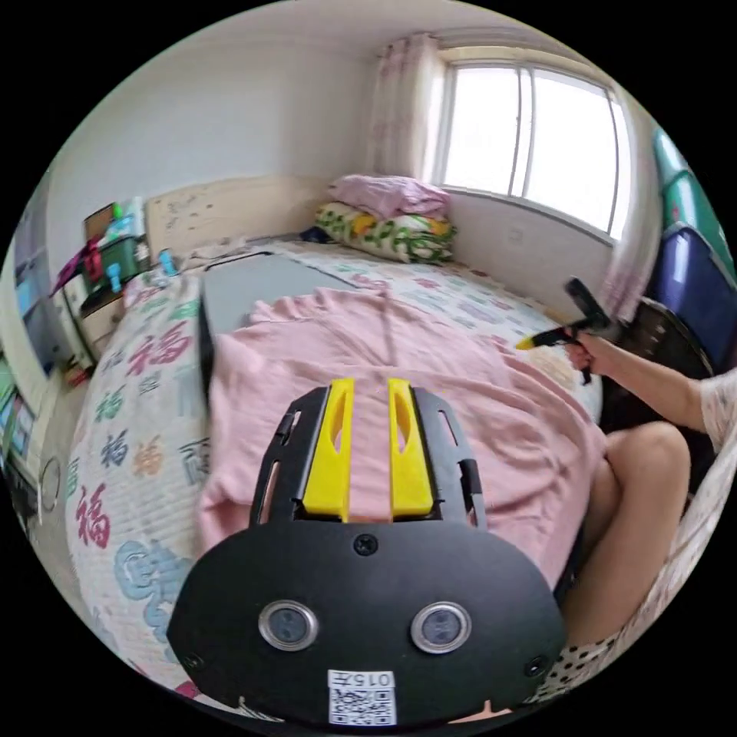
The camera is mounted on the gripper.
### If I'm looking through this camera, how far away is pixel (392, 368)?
Roughly 38.6 centimetres.

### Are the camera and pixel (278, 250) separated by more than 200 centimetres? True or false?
False.

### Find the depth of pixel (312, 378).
Roughly 36.4 centimetres.

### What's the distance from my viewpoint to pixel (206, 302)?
Roughly 61.4 centimetres.

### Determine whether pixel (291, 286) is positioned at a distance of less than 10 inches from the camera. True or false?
False.

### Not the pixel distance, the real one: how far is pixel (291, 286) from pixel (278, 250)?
Roughly 86.8 centimetres.

